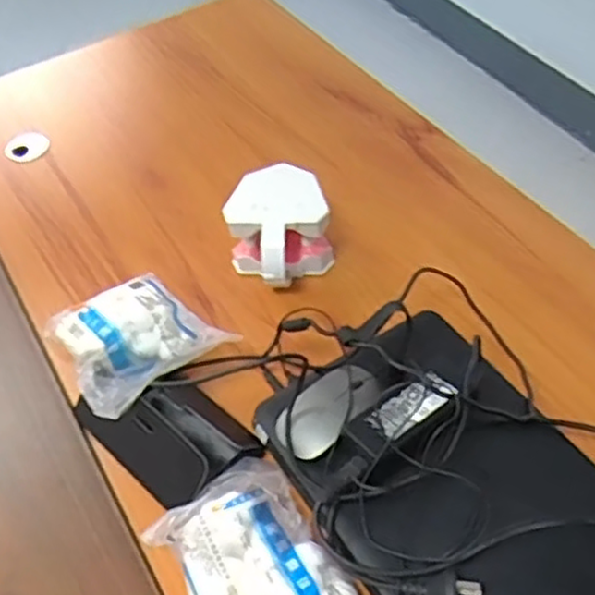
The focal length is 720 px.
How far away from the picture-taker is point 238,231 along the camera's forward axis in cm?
80.5

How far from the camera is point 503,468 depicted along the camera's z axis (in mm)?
605

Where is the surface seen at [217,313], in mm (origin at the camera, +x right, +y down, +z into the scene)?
(-90, 18, 818)

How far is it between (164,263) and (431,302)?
1.055 feet

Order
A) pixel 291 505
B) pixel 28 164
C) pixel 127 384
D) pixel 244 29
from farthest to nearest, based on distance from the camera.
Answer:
1. pixel 244 29
2. pixel 28 164
3. pixel 127 384
4. pixel 291 505

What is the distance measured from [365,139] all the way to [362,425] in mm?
502

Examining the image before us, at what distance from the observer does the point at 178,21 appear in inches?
49.03

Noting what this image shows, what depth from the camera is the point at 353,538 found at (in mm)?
599

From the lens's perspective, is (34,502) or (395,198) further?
(395,198)

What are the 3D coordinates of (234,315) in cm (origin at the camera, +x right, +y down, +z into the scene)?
(-7.1, 2.0, 81.2)

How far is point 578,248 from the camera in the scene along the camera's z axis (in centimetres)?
83.8

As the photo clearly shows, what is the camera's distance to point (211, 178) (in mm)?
970

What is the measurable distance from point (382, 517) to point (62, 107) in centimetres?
79.2

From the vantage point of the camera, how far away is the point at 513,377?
71.7cm

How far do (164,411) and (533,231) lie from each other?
477 millimetres

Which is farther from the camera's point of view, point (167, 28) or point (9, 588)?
point (167, 28)

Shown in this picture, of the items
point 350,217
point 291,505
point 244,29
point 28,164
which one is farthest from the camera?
point 244,29

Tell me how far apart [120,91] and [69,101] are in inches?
3.01

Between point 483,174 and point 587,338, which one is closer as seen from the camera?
point 587,338

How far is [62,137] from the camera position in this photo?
1.048 metres

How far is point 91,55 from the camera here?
1156 millimetres

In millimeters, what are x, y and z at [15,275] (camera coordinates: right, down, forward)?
(-340, -26, 875)

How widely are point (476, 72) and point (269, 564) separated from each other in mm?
2108
